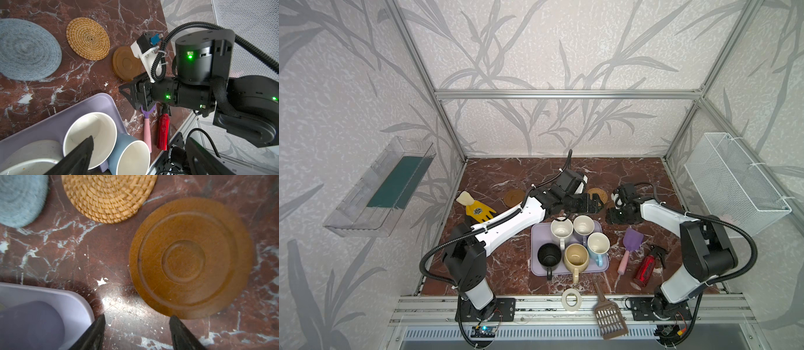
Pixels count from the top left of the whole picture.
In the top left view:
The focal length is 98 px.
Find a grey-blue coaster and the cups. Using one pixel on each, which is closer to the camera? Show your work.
Grey-blue coaster: pixel (25, 50), depth ≈ 18.6 cm
Cups: pixel (133, 157), depth ≈ 23.6 cm
Depths: 18.6 < 23.6
Closer to the camera: grey-blue coaster
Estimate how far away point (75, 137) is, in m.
0.22
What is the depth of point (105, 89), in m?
0.28
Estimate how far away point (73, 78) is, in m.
0.24
